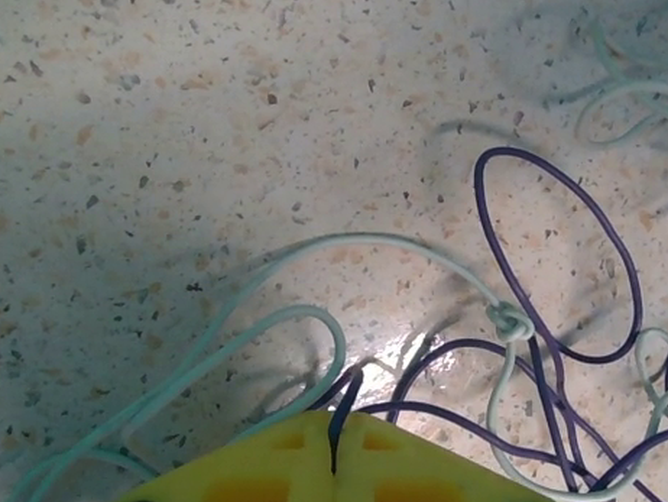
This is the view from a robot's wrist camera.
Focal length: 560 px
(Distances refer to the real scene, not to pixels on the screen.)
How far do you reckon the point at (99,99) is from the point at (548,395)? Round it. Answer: 12 cm
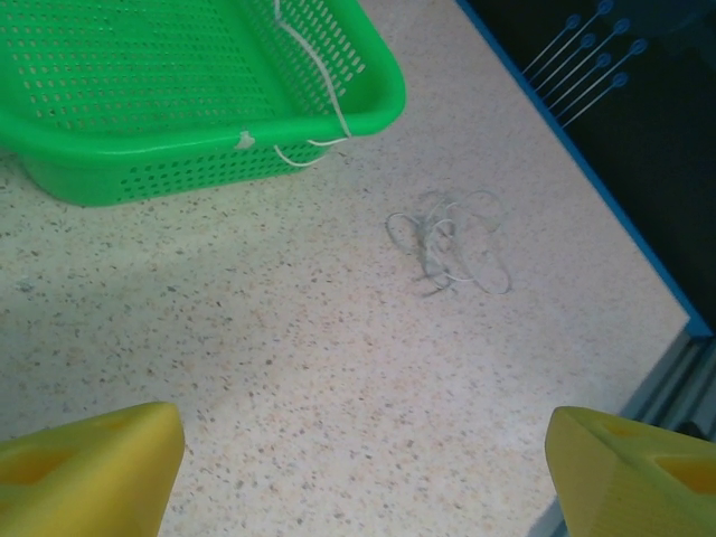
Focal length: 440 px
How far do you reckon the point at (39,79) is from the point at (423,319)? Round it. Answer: 31 cm
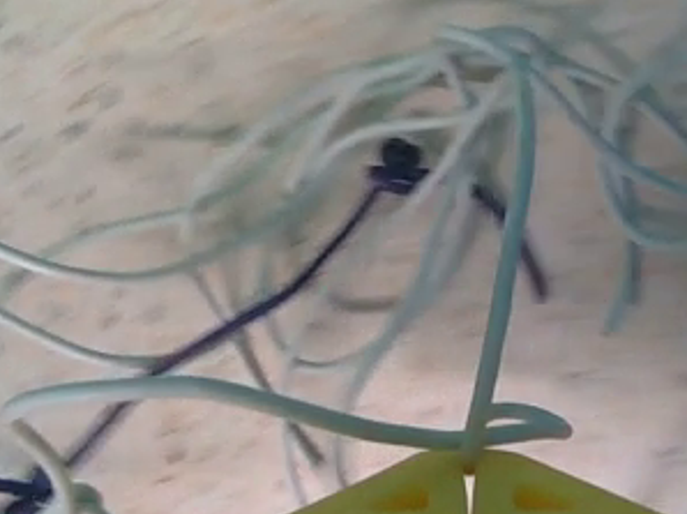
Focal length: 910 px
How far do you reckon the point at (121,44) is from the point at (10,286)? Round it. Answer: 5 cm
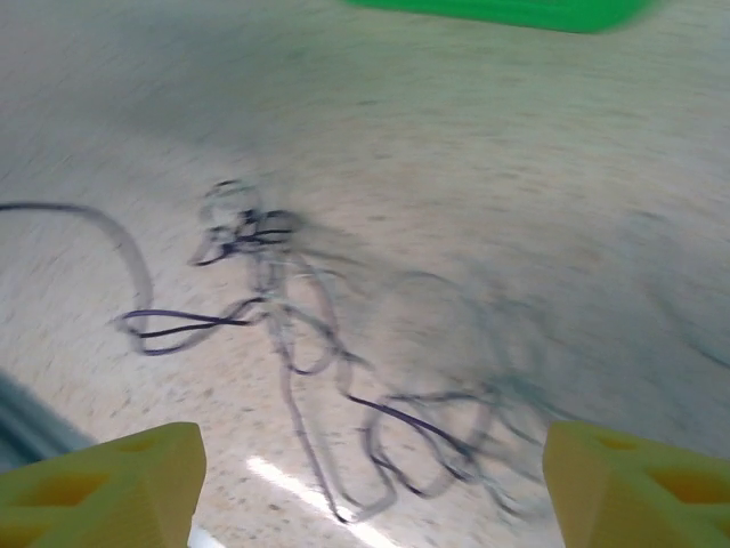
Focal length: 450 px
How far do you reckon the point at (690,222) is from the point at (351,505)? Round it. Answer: 19 cm
